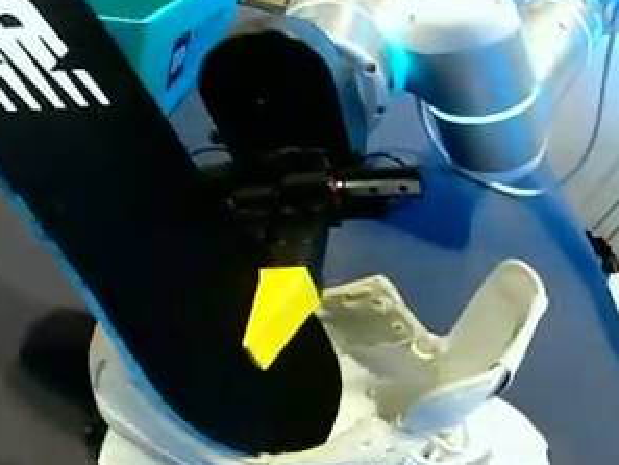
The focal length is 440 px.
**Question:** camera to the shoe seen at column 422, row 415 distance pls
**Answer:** 14.8 centimeters.

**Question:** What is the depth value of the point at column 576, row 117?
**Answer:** 190.6 centimeters.

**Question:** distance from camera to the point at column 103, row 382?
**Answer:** 16.3 centimeters.

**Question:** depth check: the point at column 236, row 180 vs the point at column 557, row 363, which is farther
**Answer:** The point at column 557, row 363.

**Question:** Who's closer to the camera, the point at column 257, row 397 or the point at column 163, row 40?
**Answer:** The point at column 257, row 397.

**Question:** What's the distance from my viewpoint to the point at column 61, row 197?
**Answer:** 9.1 centimeters.

